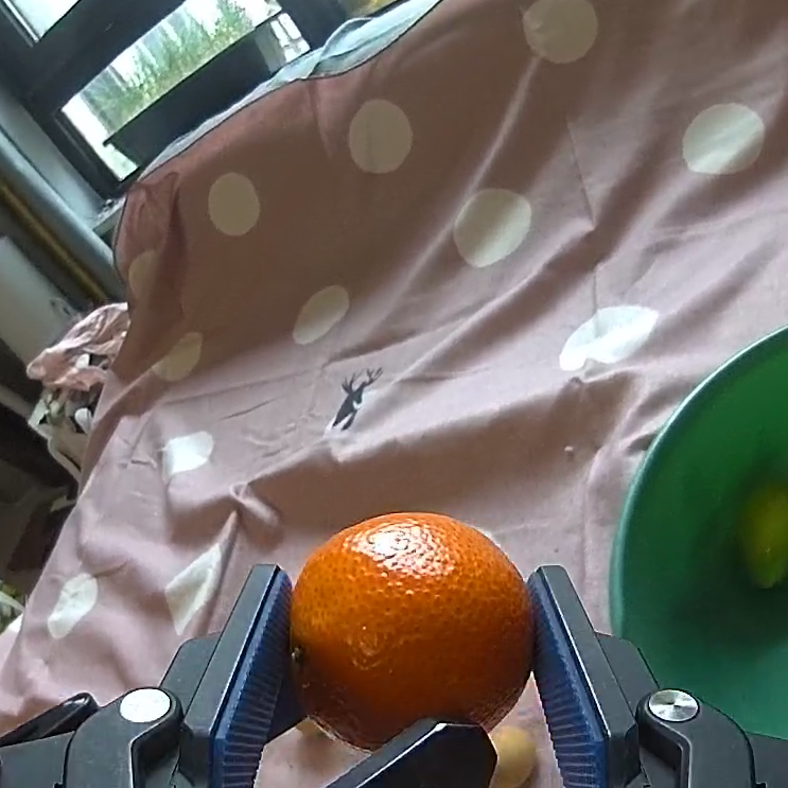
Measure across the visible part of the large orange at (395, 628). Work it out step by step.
True size ≈ 4.1 cm
Edges: (293, 647), (530, 605)
Size in the image = √((530 - 293)² + (647 - 605)²) = 241 px
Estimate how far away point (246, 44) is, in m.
1.169
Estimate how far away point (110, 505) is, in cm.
59.9
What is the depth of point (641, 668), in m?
0.088
